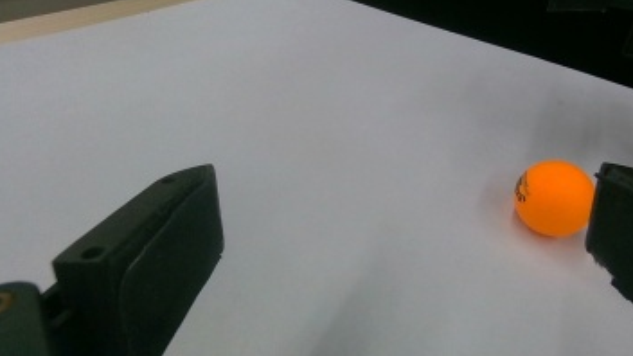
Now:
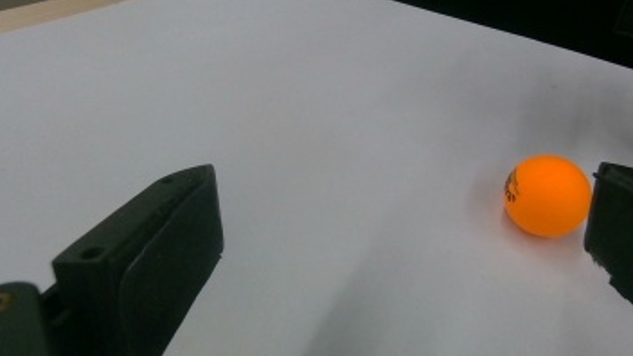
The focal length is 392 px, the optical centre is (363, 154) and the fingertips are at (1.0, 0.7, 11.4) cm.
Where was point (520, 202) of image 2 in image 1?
[530, 202]
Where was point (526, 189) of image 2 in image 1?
[535, 191]
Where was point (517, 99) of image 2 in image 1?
[526, 113]
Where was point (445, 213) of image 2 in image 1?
[457, 212]
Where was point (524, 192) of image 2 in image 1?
[534, 193]
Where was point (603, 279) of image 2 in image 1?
[605, 279]
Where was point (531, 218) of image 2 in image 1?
[540, 218]
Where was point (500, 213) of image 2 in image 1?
[511, 213]
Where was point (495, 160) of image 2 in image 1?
[505, 167]
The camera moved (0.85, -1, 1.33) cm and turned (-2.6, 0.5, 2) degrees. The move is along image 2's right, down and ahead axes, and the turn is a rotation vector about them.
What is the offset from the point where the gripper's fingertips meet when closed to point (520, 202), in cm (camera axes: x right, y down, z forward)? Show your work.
In image 1: (530, 202)
Lens distortion: small
Corrected for the turn = (530, 202) rotated by (2.6, -0.5, -2) degrees = (527, 178)
Parallax in y = 178 - 202 = -24 px
Pixels from centre = 178 - 154 = 24 px
Depth = (focal length * move down - pixels from centre * move ahead) / parallax = (392 * (-1) - 24 * 1.33) / (-24) = (-392 - 31.92) / (-24) = -423.92 / (-24) = 17.7 cm
Right of the camera = (x - centre x) * depth / focal length = (520 - 363) * 17.7 / 392 = 7.1 cm
Down from the camera = (y - centre y) * depth / focal length = (202 - 154) * 17.7 / 392 = 2.2 cm
From the fingertips = (right, down, depth) - fingertips = (7.1, 2.2, 17.7) - (1.0, 0.7, 11.4) = (6.1, 1.5, 6.3) cm
Is that point where the fingertips would close? no
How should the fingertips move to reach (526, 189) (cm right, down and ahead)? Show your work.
In image 1: (535, 191)
Lens distortion: small
Corrected for the turn = (535, 191) rotated by (2.6, -0.5, -2) degrees = (531, 167)
Parallax in y = 167 - 189 = -22 px
Pixels from centre = 167 - 154 = 13 px
Depth = (focal length * move down - pixels from centre * move ahead) / parallax = (392 * (-1) - 13 * 1.33) / (-22) = (-392 - 17.29) / (-22) = -409.29 / (-22) = 18.6 cm
Right of the camera = (x - centre x) * depth / focal length = (526 - 363) * 18.6 / 392 = 7.7 cm
Down from the camera = (y - centre y) * depth / focal length = (189 - 154) * 18.6 / 392 = 1.7 cm
From the fingertips = (right, down, depth) - fingertips = (7.7, 1.7, 18.6) - (1.0, 0.7, 11.4) = (6.7, 1.0, 7.2) cm
Is that point where the fingertips would close? no
